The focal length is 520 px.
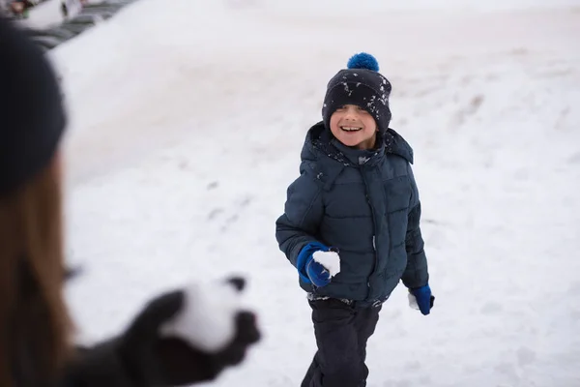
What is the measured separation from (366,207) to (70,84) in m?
7.87

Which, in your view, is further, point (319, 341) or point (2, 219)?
point (319, 341)

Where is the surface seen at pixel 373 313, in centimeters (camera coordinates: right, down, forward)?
(38, 55, 238)

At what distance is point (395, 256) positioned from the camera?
88.9 inches

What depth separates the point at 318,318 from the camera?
7.47ft

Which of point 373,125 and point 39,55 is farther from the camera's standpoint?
point 373,125

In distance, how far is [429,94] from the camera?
6.51m

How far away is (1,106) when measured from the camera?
61cm

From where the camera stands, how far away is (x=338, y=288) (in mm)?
2219

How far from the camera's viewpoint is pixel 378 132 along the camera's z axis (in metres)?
2.28

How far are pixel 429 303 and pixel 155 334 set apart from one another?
6.18 feet

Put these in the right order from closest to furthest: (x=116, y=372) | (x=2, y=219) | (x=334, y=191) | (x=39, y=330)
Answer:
(x=2, y=219)
(x=39, y=330)
(x=116, y=372)
(x=334, y=191)

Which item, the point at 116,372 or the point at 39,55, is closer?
the point at 39,55

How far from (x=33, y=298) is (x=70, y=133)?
25 centimetres

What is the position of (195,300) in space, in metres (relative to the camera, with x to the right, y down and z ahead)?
(-0.18, 0.21, 1.00)

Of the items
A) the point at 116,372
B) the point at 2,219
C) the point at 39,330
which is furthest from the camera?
the point at 116,372

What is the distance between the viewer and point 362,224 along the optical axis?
2141 millimetres

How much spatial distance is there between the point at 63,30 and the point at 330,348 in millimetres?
11193

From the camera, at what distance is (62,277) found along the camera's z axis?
2.70ft

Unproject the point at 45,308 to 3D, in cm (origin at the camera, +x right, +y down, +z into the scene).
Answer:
(-36, 17, 75)

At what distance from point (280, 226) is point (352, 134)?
501mm

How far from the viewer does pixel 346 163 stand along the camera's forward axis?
2.13 metres

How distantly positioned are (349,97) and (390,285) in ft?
2.77
